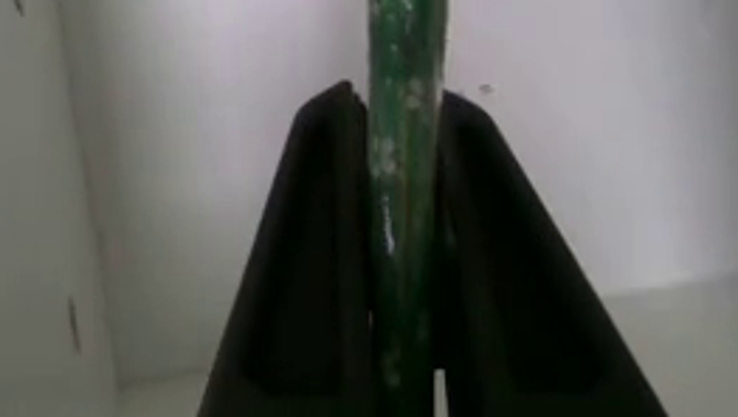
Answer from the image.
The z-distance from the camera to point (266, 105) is 22.6 centimetres.
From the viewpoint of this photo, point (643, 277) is 24.8 centimetres away.
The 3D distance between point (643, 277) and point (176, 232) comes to 12.3 centimetres.
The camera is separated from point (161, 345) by 23.4 centimetres.
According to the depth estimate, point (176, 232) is 23.0 centimetres from the camera.
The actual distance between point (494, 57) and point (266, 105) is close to 5.9 centimetres.
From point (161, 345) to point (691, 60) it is 15.5 centimetres.
